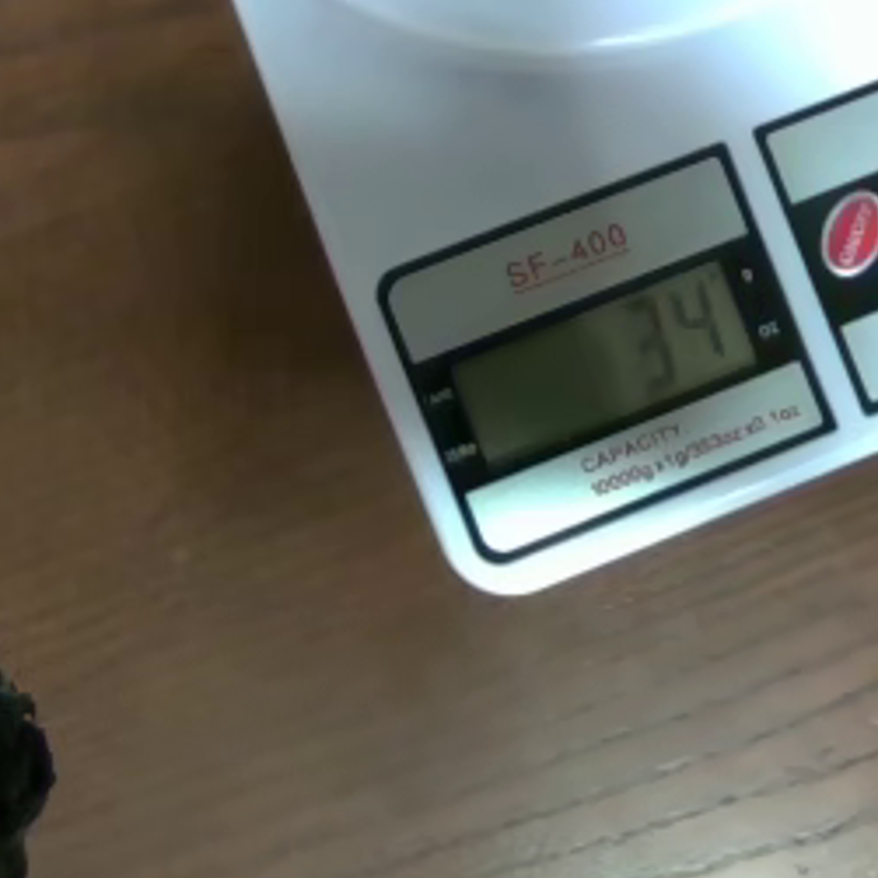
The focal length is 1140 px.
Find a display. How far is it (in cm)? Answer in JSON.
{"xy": [613, 362], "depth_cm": 20.4}
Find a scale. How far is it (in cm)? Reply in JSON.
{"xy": [746, 183], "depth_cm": 20.6}
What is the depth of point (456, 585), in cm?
21.4
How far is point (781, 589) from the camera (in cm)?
21.6
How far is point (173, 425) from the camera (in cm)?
21.7
